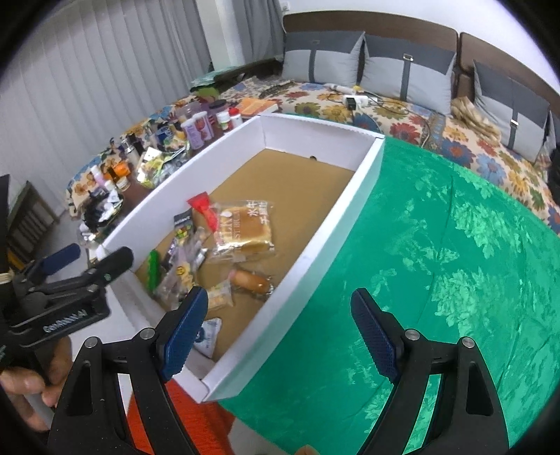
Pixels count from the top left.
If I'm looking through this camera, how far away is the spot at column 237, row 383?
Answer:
7.7 inches
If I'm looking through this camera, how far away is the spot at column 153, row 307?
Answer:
10.3 inches
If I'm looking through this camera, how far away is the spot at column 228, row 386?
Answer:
7.0 inches
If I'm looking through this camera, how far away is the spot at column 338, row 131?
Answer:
15.0 inches
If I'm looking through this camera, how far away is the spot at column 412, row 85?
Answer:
30.4 inches
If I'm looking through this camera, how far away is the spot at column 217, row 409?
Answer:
8.0 inches
